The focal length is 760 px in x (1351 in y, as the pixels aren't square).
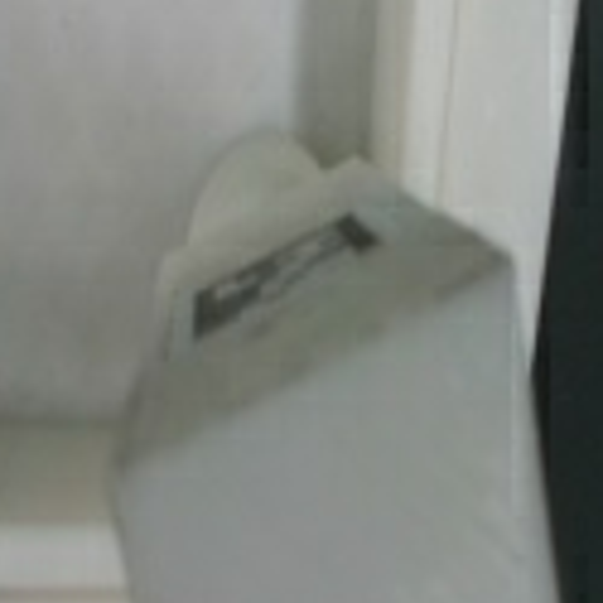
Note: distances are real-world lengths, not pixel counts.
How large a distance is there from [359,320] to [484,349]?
10mm

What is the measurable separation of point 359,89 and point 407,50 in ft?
0.08

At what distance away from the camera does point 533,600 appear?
66 millimetres

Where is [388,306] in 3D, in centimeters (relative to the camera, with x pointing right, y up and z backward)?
(0.7, 0.0, -6.3)

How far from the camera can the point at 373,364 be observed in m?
0.06

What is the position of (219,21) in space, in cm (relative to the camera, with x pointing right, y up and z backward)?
(-1.5, 2.9, -14.3)

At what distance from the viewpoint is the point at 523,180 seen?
0.427 feet

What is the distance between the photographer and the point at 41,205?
5.66 inches

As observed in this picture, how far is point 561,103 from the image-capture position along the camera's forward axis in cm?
12.9

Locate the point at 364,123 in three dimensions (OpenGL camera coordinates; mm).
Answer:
(12, 20, -151)

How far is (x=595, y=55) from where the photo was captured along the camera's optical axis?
15.9 cm

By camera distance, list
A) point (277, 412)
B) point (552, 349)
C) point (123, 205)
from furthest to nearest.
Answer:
point (552, 349)
point (123, 205)
point (277, 412)

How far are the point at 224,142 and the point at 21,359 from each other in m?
0.04

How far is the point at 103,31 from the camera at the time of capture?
0.461ft

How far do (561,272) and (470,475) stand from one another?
0.368 feet

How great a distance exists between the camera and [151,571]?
6.1 centimetres

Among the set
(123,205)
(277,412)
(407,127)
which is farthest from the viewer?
(123,205)

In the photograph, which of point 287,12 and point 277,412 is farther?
point 287,12

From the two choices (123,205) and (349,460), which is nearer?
(349,460)

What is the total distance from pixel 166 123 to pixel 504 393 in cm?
9.6

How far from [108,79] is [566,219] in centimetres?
9.6

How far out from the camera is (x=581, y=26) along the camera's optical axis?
0.515 ft
